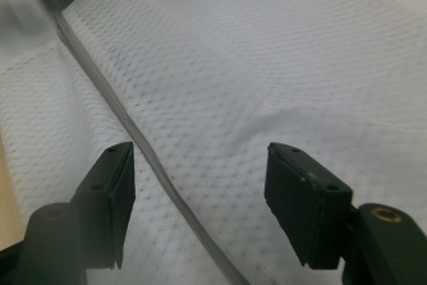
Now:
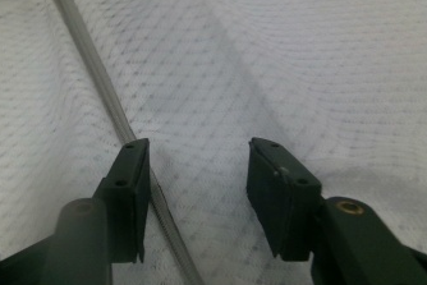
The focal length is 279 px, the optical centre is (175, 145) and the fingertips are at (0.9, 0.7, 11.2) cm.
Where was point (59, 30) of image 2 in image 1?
[71, 64]
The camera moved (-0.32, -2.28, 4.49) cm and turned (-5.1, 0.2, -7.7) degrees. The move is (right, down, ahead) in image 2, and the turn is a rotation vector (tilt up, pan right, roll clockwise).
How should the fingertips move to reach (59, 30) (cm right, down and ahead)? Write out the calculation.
Match in image 1: (71, 64)
Lens distortion: small
Without the rotation = (71, 64) rotated by (5.1, -0.2, 7.7) degrees = (80, 22)
Disparity in x = 80 - 59 = 21 px
Pixels from centre = 80 - 175 = -95 px
Depth = (focal length * move right - pixels from centre * move ahead) / disparity = (279 * (-0.32) - (-95) * 4.49) / 21 = (-89.28 - (-426.55)) / 21 = 337.27 / 21 = 16.1 cm
Right of the camera = (x - centre x) * depth / focal length = (59 - 175) * 16.1 / 279 = -6.7 cm
Down from the camera = (y - centre y) * depth / focal length = (30 - 145) * 16.1 / 279 = -6.6 cm
From the fingertips = (right, down, depth) - fingertips = (-6.7, -6.6, 16.1) - (0.9, 0.7, 11.2) = (-7.6, -7.3, 4.9) cm
If I closed now, would that point be between the fingertips? no
